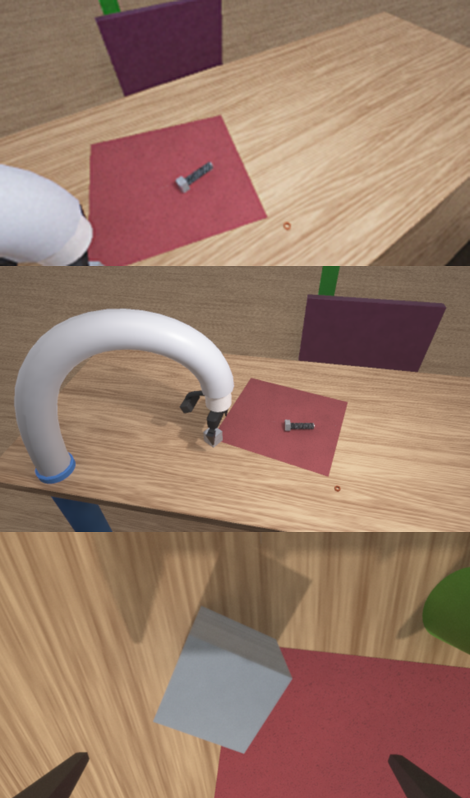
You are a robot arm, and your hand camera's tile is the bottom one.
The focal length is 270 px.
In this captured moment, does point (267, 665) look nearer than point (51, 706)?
Yes

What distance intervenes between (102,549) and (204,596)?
0.142ft

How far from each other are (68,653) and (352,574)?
129 millimetres

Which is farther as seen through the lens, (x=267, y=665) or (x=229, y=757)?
(x=229, y=757)

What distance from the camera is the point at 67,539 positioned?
102 mm

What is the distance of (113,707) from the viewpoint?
0.14 m

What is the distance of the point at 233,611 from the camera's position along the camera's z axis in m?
0.12

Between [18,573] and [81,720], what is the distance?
0.07 meters

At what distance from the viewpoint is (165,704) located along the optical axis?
0.09 meters

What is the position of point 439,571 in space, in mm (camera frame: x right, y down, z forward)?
(82, -38, 109)

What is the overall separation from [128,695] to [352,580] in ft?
0.38

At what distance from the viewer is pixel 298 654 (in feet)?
0.41

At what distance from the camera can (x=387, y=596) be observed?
113 mm

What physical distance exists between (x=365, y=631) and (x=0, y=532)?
0.15 m

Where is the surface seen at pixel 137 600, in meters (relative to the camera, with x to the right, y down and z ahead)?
(-0.041, -0.027, 0.112)

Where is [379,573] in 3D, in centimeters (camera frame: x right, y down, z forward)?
(5.9, -3.7, 10.9)

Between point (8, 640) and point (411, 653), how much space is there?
0.605 feet

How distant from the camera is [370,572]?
0.356 ft

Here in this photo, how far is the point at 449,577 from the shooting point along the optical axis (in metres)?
0.11

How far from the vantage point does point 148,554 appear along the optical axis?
105 mm
